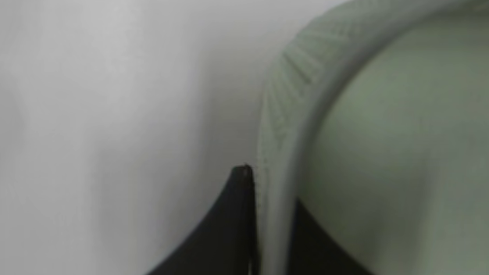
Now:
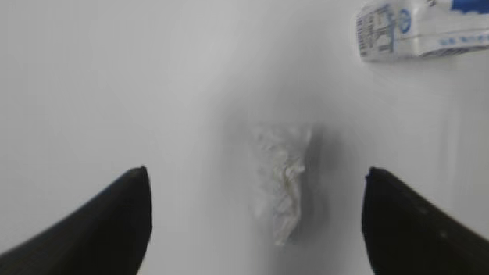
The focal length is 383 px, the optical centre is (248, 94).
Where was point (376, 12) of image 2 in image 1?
out of view
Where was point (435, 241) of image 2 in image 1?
on the gripper
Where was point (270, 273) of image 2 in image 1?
out of view
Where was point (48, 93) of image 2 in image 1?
out of view
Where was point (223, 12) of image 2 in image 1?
out of view
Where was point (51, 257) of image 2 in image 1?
on the gripper
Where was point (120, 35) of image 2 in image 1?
out of view
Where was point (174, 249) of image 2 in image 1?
out of view
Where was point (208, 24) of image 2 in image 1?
out of view
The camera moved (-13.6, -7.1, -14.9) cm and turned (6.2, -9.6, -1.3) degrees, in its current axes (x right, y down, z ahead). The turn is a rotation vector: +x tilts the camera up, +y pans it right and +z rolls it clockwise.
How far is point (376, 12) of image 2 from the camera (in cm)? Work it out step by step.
In image 1: out of view, so can't triangulate
Depth ~ 27.8 cm
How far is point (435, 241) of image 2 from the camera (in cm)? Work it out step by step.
In image 1: it moves with the camera, so can't triangulate
Depth ~ 7.9 cm
